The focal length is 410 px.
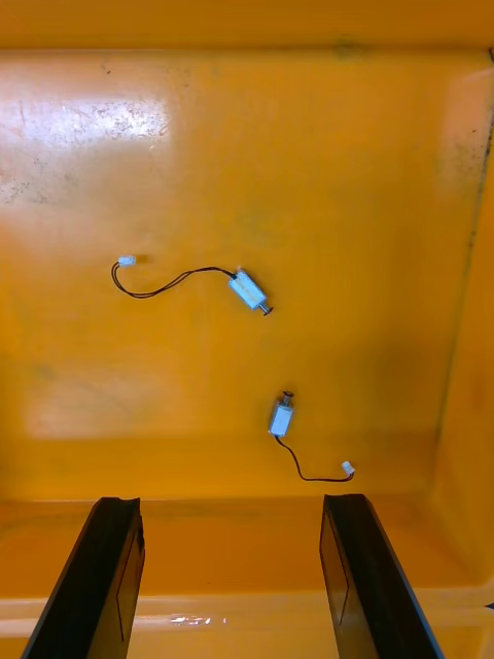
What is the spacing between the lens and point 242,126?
20.4 cm

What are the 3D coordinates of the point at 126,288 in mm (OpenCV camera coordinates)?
(-63, -17, 229)

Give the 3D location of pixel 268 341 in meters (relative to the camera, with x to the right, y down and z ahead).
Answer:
(0.018, 0.013, 0.240)

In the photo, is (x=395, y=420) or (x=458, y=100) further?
(x=395, y=420)

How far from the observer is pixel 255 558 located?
23.8cm

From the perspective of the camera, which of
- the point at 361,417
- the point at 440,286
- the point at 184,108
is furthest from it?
the point at 361,417

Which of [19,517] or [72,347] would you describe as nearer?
[72,347]

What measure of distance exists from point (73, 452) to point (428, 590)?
0.225m

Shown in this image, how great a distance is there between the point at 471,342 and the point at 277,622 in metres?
0.192

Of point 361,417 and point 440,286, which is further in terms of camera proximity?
point 361,417

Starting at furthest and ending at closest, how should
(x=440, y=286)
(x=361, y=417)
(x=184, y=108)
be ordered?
(x=361, y=417), (x=440, y=286), (x=184, y=108)

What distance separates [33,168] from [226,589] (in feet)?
0.814

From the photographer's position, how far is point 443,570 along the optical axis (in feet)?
0.743

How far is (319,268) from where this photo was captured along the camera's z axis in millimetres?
227

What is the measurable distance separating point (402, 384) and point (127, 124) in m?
0.216

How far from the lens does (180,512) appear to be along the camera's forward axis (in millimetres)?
270

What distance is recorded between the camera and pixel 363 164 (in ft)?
0.691

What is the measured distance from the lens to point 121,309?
233 mm

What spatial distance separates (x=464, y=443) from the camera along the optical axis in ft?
0.782

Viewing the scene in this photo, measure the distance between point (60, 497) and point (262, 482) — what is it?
0.458 feet

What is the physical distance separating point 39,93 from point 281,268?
5.94 inches

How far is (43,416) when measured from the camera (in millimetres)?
255

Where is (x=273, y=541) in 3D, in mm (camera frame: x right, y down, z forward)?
(22, 137, 249)
